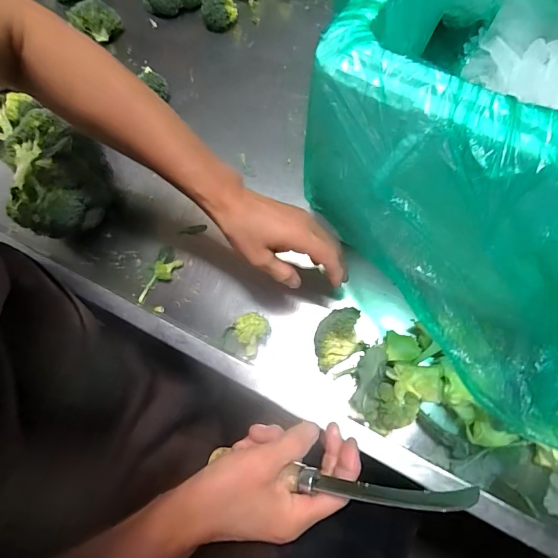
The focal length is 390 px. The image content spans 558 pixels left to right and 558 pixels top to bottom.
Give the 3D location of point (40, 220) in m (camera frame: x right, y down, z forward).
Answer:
(-0.264, -0.066, 0.457)

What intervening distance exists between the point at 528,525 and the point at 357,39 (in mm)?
445

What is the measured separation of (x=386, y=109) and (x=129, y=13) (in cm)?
59.6

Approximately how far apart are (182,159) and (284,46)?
0.397m

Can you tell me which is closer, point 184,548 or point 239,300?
point 184,548

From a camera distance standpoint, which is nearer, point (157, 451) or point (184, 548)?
point (184, 548)

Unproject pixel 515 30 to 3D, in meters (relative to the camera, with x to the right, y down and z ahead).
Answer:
(0.254, -0.268, 0.402)

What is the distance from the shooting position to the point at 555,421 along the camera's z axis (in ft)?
1.011

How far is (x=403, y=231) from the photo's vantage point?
0.319 m

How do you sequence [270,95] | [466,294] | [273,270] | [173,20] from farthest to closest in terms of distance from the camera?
[173,20]
[270,95]
[273,270]
[466,294]

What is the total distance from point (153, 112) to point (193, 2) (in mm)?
417

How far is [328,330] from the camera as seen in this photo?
1.423 feet

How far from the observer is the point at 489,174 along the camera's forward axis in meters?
0.236

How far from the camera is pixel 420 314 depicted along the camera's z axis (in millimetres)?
342

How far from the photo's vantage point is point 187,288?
0.505 m

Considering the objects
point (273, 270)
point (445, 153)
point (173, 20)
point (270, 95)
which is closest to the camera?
point (445, 153)

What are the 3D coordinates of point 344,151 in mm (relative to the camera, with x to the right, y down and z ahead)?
(52, -102, 309)

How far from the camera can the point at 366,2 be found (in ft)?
0.889

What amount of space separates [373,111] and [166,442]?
394 mm

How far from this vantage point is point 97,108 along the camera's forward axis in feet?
1.097

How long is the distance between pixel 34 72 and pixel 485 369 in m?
0.431

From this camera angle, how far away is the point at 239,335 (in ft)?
1.511

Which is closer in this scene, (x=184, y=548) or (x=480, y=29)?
(x=184, y=548)
